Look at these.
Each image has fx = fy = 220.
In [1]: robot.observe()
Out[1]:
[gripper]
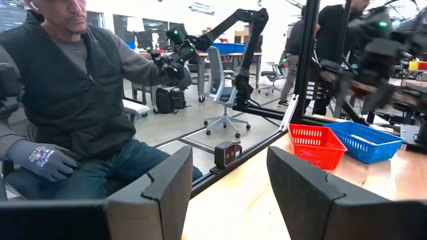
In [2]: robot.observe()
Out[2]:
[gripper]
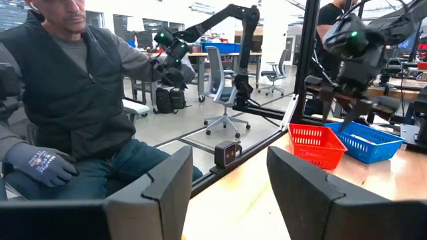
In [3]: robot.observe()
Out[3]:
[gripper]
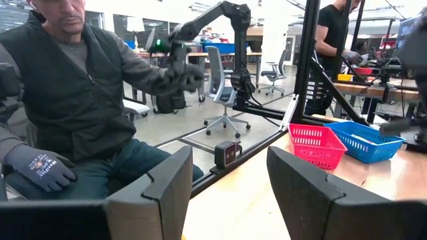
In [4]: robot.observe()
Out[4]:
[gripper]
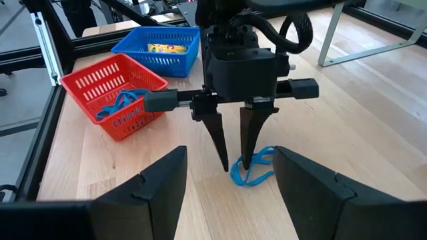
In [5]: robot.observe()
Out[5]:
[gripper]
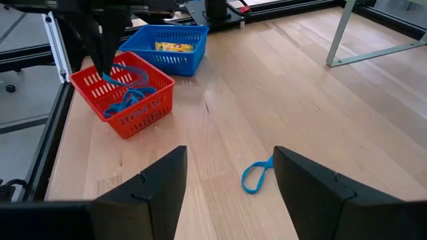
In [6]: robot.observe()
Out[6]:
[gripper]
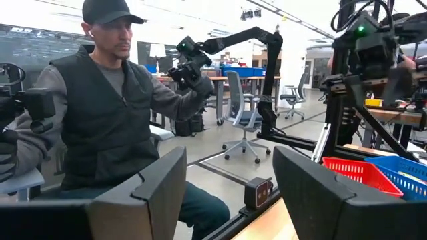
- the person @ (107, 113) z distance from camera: 73.7 centimetres
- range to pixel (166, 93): 87.5 centimetres
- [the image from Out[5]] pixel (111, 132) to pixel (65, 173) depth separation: 4.6 centimetres
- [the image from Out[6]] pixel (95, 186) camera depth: 77.5 centimetres
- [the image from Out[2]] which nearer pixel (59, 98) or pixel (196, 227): pixel (196, 227)
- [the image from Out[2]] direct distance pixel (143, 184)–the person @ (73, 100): 79.9 centimetres
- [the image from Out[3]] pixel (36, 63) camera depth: 64.0 centimetres
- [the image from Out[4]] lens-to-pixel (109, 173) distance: 27.7 centimetres
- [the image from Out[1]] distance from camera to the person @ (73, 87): 71.3 centimetres
